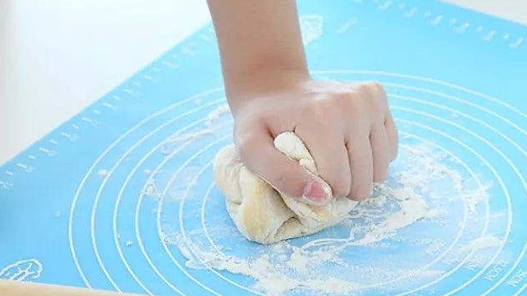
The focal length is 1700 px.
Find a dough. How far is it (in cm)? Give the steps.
Location: (267, 201)
Edges: (214, 173), (336, 223)
Apparent span = sqrt((336 - 214)^2 + (223 - 173)^2) = 132 px
True span ≈ 7.2 cm
Distance = focal length * true span / apparent span = 1700 * 7.2 / 132 = 92.7 cm
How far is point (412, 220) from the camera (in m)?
0.92
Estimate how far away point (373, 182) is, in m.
0.94
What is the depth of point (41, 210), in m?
0.96
